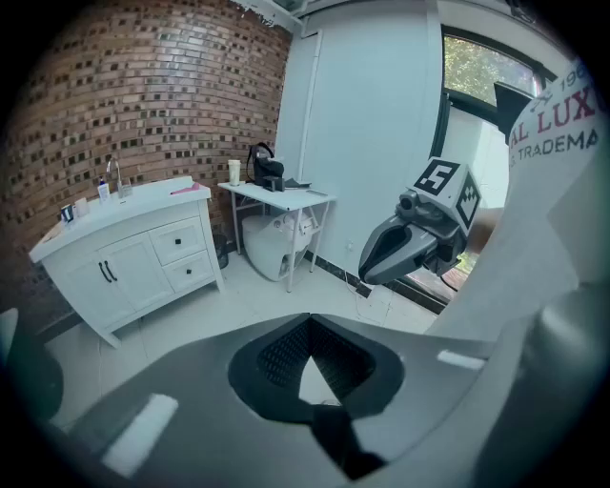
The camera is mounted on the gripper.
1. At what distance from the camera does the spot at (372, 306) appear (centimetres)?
115.0 centimetres or so.
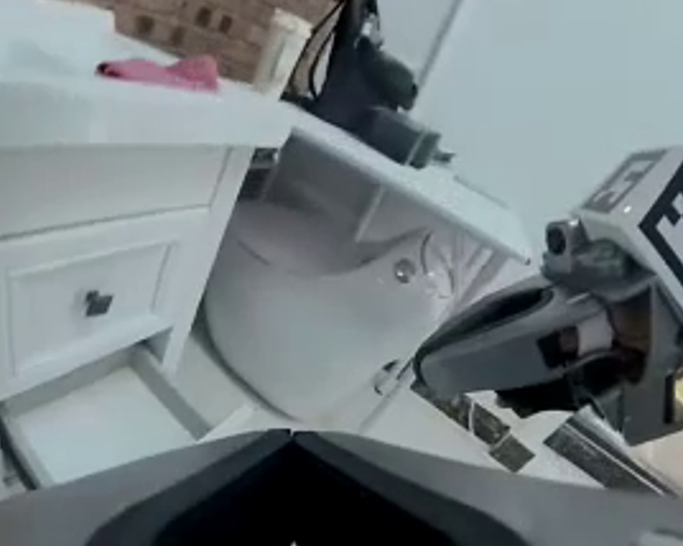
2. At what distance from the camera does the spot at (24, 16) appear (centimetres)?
43.9 centimetres or so.
